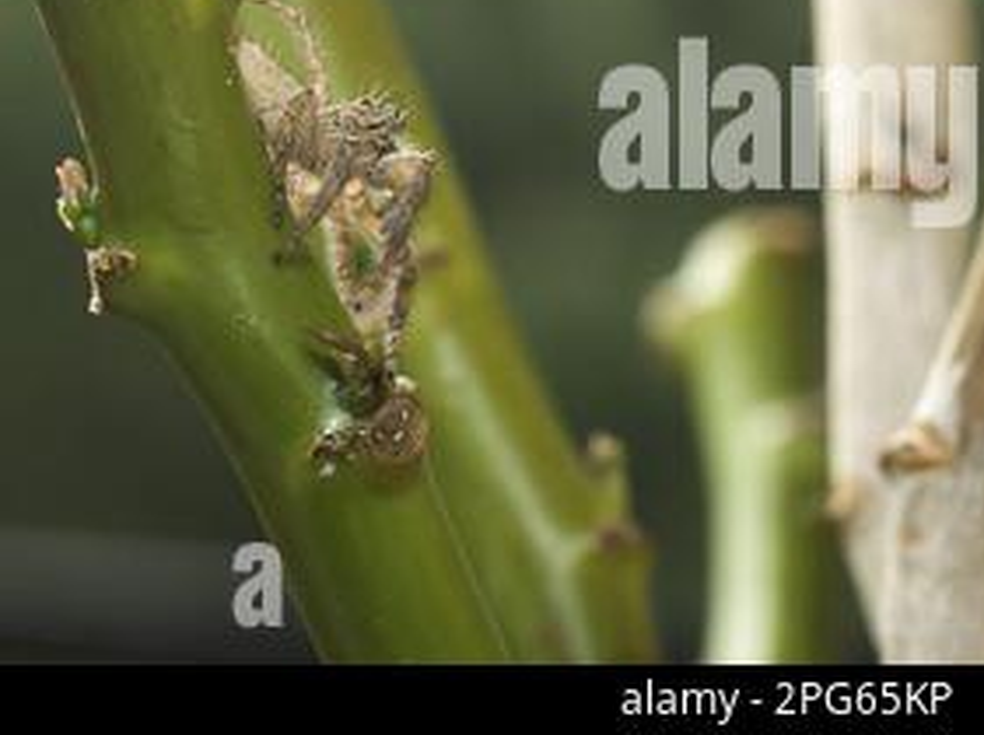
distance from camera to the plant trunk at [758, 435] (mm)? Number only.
236
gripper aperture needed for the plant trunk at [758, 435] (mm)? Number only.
9
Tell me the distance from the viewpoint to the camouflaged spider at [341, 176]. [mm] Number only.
150
